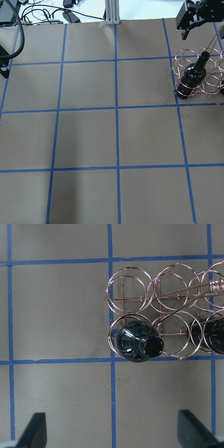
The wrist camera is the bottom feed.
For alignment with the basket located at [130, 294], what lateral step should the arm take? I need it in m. I'd say 0.074 meters to the right.
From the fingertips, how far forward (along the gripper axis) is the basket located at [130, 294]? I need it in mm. 366 millimeters forward.
